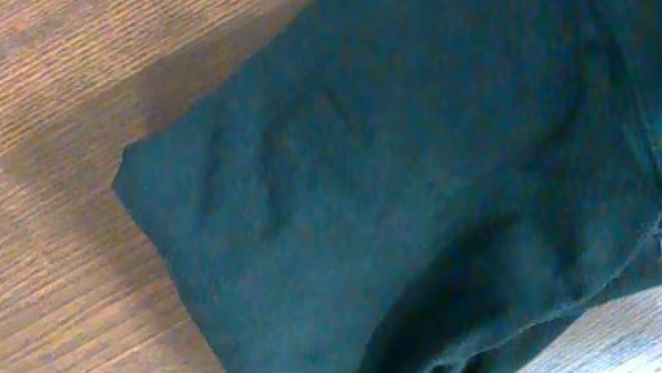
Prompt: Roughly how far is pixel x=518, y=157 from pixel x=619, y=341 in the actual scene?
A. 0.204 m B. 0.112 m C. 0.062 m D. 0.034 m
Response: B.

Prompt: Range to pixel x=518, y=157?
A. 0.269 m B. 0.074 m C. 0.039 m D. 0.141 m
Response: A.

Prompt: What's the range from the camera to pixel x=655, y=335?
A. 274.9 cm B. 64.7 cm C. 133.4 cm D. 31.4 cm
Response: D.

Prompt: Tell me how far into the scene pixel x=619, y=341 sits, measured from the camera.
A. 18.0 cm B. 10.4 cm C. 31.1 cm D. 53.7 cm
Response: C.

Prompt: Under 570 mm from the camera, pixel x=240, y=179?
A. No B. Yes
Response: B.

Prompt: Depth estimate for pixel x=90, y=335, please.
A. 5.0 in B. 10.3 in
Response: B.

